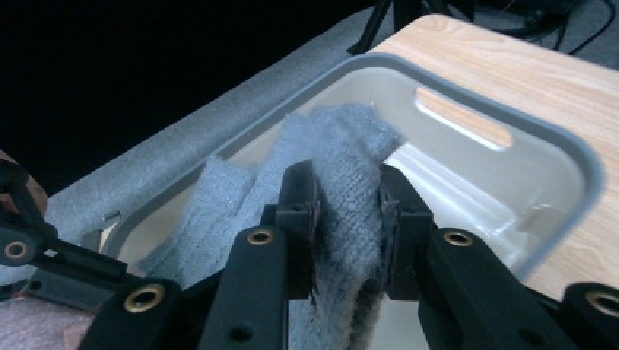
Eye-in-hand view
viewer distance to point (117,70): 99 centimetres
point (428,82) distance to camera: 24 centimetres
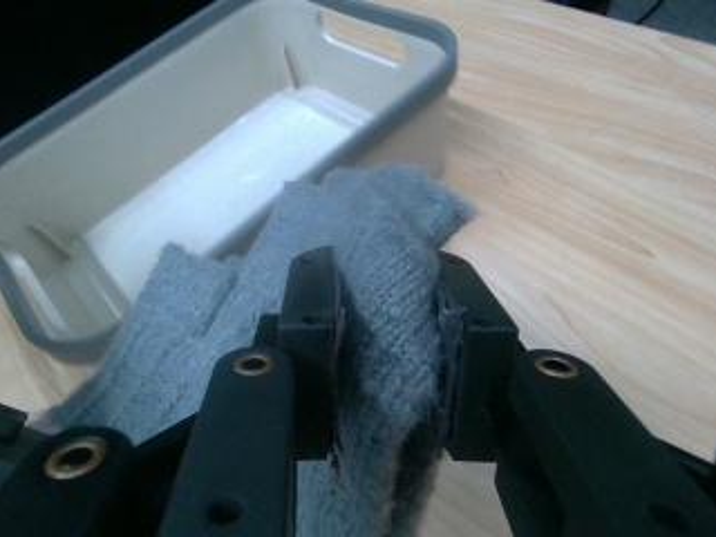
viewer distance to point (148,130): 35 centimetres
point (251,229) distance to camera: 21 centimetres
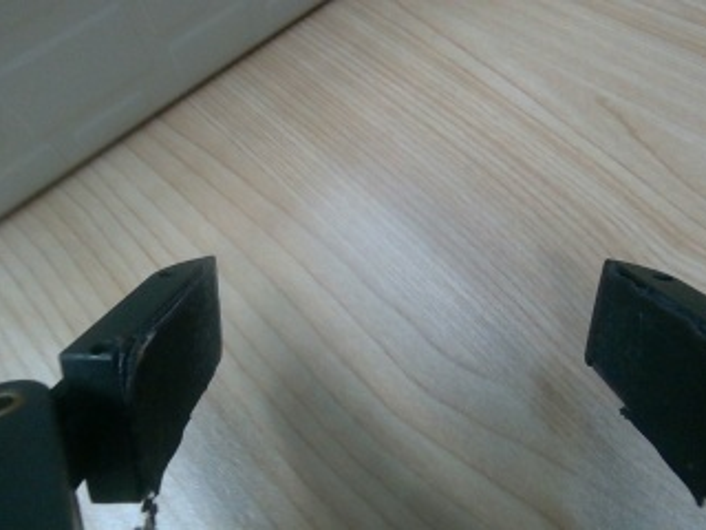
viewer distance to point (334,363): 12 centimetres
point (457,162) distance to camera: 14 centimetres
